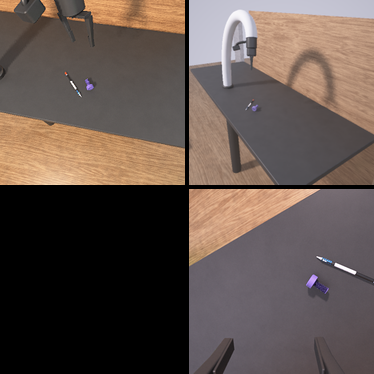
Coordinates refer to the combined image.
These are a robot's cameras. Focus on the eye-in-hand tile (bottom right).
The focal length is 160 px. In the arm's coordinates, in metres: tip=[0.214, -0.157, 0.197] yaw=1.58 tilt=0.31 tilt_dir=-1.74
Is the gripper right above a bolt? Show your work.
Bolt: pixel (316, 283)
Spot straight below the gripper: (318, 277)
Error right in the image ≈ -0.001 m
Error up in the image ≈ -0.011 m
Image right, in the arm's axes = (cos(yaw), sin(yaw)) = (cos(1.58), sin(1.58)) = (-0.009, 1.000)
Image up, in the arm's axes = (-sin(yaw), cos(yaw)) = (-1.000, -0.009)
Move = error right · image right + error up · image up = -0.001 · (-0.009, 1.000) + (-0.011) · (-1.000, -0.009) = (0.011, -0.001) m
Target = tip + move = (0.214, -0.157) + (0.011, -0.001) = (0.225, -0.158) m
Distance to move = √(0.011² + (-0.001)²) = 0.011 m
Lined up (within 0.02 m)? 0.011 < 0.02, so yes
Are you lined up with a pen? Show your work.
Pen: pixel (351, 271)
Spot straight below the gripper: (318, 277)
Error right in the image ≈ 0.069 m
Error up in the image ≈ 0.018 m
Image right, in the arm's axes = (cos(yaw), sin(yaw)) = (cos(1.58), sin(1.58)) = (-0.009, 1.000)
Image up, in the arm's axes = (-sin(yaw), cos(yaw)) = (-1.000, -0.009)
Move = error right · image right + error up · image up = 0.069 · (-0.009, 1.000) + 0.018 · (-1.000, -0.009) = (-0.019, 0.069) m
Target = tip + move = (0.214, -0.157) + (-0.019, 0.069) = (0.195, -0.088) m
Distance to move = √((-0.019)² + 0.069²) = 0.072 m
Lined up (within 0.02 m)? 0.072 ≥ 0.02, so no
